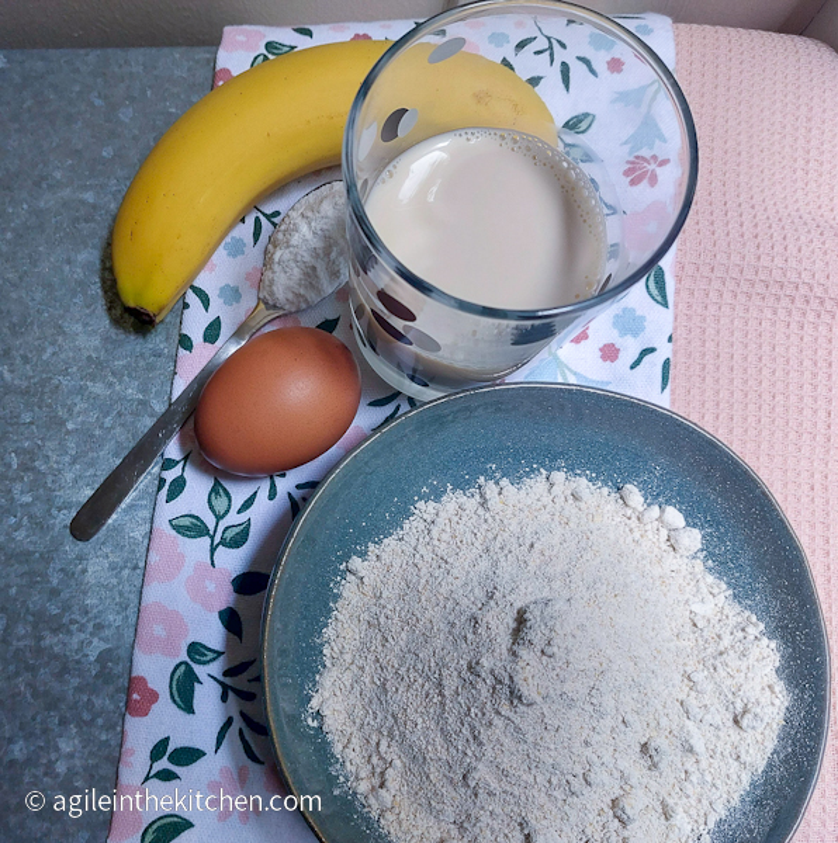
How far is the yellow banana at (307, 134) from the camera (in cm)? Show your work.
Edges: (112, 267), (524, 81)
Real size across the view: about 14.2 cm
Size in pixels = sqrt((524 - 112)^2 + (267 - 81)^2) = 452 px
Focal length: about 800 px
Depth = focal length * real size / size in pixels = 800 * 14.2 / 452 = 25.1 cm
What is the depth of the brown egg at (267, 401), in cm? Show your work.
Edges: (198, 402), (360, 402)
Real size across the view: about 4.7 cm
Size in pixels = 360 - 198 = 162 px
Depth = focal length * real size / size in pixels = 800 * 4.7 / 162 = 23.2 cm
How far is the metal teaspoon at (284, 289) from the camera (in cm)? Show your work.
Edges: (339, 180), (88, 540)
Real size across the view: about 13.9 cm
Size in pixels = sqrt((339 - 88)^2 + (540 - 180)^2) = 439 px
Depth = focal length * real size / size in pixels = 800 * 13.9 / 439 = 25.3 cm
